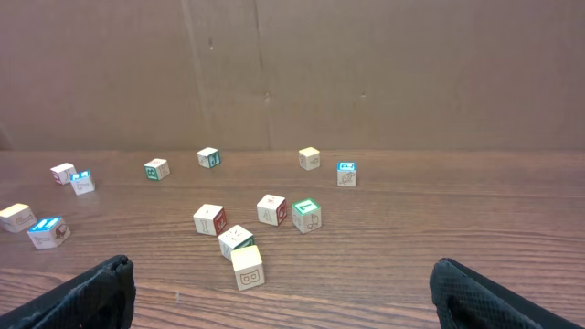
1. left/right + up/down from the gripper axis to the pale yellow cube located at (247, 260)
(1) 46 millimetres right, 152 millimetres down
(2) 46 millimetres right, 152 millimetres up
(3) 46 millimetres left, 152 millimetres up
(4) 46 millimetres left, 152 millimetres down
4
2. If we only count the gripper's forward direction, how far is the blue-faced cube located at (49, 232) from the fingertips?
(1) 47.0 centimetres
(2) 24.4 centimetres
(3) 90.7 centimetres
2
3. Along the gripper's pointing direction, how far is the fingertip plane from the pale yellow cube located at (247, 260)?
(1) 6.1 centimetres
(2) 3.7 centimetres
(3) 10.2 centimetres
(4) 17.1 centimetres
4
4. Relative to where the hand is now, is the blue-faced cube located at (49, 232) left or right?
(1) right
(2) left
2
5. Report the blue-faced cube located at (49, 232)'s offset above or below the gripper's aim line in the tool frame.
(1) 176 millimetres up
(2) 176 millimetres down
2
